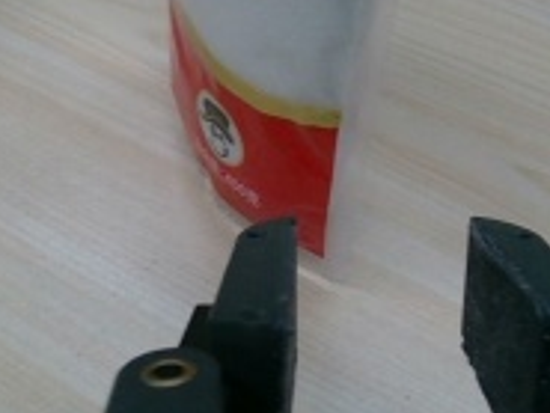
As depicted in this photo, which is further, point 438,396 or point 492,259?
point 438,396

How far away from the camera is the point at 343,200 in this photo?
17.4 cm

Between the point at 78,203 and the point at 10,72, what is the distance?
7.4cm

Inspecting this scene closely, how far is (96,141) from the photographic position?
0.232m

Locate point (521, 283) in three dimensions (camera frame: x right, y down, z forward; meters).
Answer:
(0.033, 0.010, 0.083)

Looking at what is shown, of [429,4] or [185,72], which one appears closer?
[185,72]

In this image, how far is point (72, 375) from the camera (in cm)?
17.2

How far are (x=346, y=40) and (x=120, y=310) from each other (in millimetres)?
101

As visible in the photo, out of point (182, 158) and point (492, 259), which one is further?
point (182, 158)

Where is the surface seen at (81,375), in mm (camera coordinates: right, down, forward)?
(-50, 45, 173)

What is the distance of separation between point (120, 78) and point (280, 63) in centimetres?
12.6

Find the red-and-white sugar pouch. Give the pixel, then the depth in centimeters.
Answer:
(283, 37), 14.0 centimeters

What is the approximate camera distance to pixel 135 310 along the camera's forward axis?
0.187m

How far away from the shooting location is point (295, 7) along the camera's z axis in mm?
134

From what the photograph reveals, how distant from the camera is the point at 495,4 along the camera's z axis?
30.9 centimetres

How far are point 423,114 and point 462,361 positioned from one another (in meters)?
0.107

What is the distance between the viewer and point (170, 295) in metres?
0.191

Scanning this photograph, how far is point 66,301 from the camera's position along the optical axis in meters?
0.188
